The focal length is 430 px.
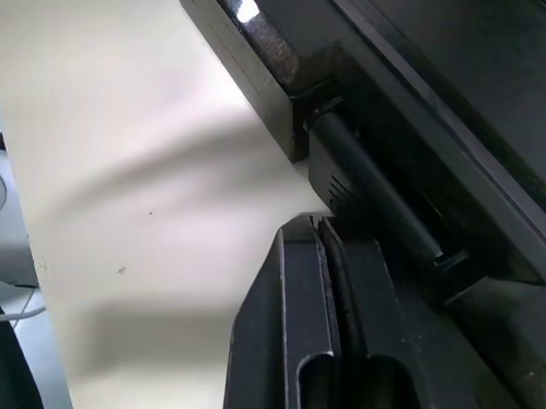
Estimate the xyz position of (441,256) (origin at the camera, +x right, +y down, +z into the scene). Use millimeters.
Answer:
(27, 8, 71)

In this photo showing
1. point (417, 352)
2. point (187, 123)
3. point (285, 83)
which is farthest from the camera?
point (187, 123)

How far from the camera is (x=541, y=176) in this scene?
6.7 cm

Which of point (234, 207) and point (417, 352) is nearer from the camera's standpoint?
point (417, 352)

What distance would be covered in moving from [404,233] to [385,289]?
0.012 meters

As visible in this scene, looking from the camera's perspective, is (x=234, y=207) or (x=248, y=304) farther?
(x=234, y=207)

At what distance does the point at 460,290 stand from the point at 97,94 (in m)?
0.109

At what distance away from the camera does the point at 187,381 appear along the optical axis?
0.096m

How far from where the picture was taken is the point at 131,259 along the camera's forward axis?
106mm

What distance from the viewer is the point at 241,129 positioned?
0.117 meters

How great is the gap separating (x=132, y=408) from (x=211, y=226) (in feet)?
0.148

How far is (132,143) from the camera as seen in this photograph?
118mm

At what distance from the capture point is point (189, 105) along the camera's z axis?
0.396 feet

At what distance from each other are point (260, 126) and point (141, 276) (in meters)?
0.050

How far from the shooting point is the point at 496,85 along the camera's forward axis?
74 millimetres

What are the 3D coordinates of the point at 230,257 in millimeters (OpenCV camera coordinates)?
(-10, 13, 104)

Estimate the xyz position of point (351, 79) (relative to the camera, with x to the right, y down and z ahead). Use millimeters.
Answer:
(15, -24, 82)

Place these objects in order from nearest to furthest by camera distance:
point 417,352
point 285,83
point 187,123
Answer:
point 417,352, point 285,83, point 187,123

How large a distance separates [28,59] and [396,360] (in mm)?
139

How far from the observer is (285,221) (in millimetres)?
106

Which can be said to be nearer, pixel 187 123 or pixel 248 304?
pixel 248 304

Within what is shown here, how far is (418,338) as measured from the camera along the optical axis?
0.062 meters

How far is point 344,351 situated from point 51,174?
0.309ft
